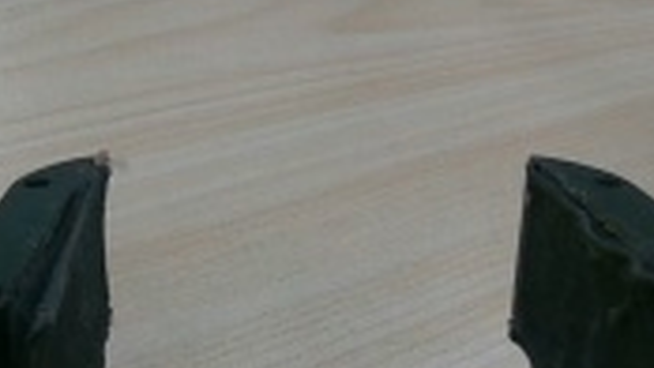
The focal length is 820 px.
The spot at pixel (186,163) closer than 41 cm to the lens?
yep

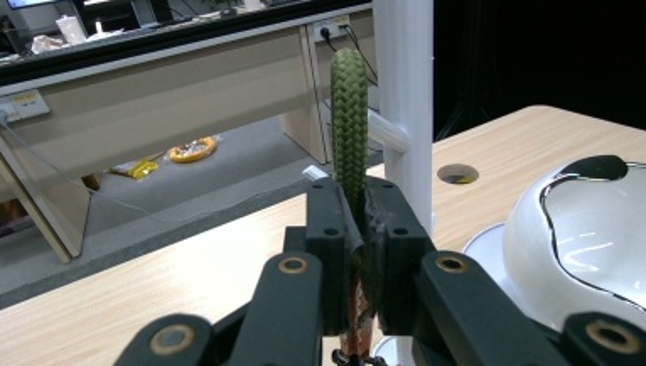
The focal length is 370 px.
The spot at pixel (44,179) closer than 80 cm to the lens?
nope

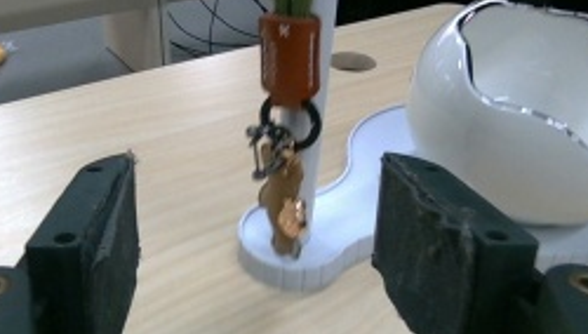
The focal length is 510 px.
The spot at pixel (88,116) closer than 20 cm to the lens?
nope

